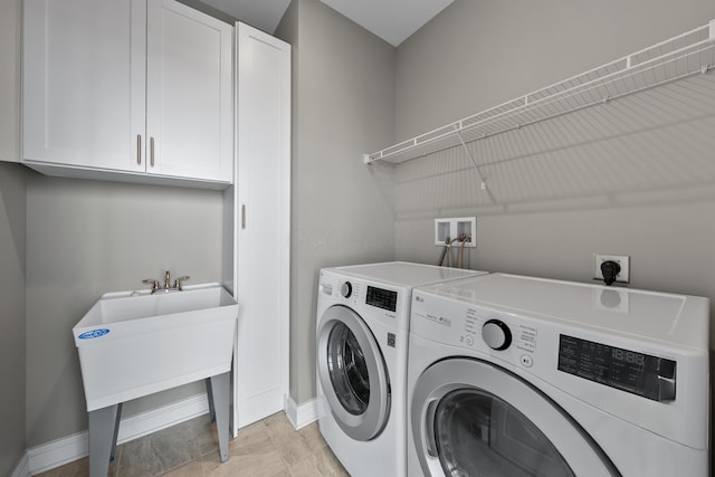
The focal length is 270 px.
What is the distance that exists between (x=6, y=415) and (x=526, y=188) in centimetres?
257

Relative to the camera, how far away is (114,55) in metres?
1.27

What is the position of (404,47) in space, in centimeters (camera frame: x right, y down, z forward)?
(37, -151, 210)

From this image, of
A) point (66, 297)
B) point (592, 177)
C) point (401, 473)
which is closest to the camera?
point (401, 473)

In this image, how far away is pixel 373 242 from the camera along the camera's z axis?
6.68ft

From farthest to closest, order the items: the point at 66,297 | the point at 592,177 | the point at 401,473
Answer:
the point at 66,297, the point at 592,177, the point at 401,473

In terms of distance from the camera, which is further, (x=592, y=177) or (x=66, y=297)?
(x=66, y=297)

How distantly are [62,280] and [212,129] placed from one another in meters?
1.12

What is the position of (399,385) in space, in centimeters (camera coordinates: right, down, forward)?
(15, 54, 98)

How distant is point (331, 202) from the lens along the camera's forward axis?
1820mm

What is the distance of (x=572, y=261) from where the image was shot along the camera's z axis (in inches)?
48.0

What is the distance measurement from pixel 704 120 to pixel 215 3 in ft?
8.41

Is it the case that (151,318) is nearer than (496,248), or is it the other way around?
(151,318)

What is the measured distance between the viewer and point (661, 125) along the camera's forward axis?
3.28ft

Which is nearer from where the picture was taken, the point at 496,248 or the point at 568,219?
the point at 568,219

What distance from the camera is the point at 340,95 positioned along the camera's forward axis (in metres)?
1.86

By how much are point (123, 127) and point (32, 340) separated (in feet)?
3.77

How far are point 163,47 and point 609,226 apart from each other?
2.30m

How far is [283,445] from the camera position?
1491 millimetres

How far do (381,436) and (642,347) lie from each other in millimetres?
917

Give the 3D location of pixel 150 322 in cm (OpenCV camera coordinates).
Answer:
(-91, 37, 116)

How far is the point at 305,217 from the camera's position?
171 centimetres

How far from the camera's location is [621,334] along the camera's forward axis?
543 millimetres
